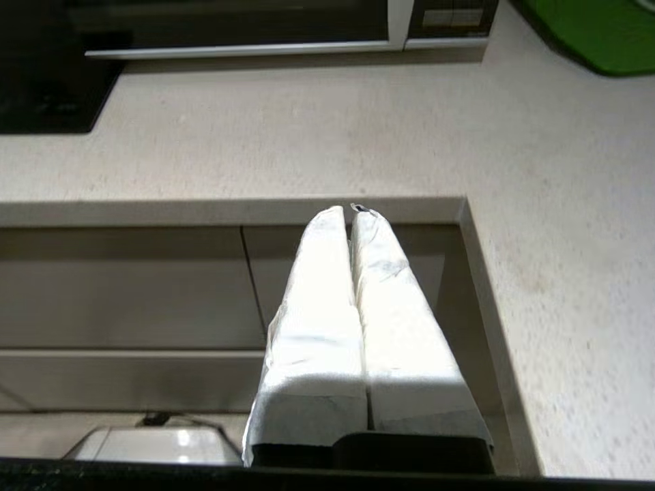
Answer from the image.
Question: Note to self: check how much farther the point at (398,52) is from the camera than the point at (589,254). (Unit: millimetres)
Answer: Close to 192mm.

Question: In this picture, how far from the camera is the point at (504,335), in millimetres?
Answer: It's 334mm away.

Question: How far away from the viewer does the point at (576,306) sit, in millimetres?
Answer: Roughly 348mm from the viewpoint.

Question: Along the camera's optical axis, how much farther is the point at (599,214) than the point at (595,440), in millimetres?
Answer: 118mm farther.

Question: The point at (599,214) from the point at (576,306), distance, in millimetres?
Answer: roughly 107mm

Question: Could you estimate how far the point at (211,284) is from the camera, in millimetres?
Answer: It's about 541mm away.

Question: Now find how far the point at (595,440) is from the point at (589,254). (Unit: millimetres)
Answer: roughly 156mm

